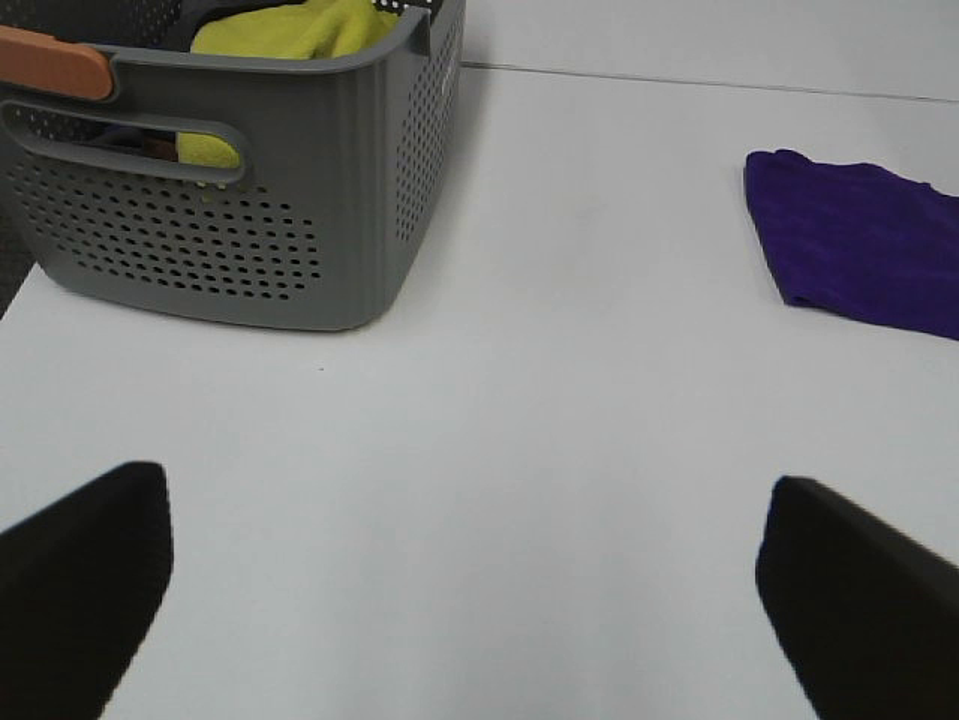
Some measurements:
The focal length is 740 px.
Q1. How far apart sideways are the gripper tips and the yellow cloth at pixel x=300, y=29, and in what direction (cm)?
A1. 10.8 centimeters to the left

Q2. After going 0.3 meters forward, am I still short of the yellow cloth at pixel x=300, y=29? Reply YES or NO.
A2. YES

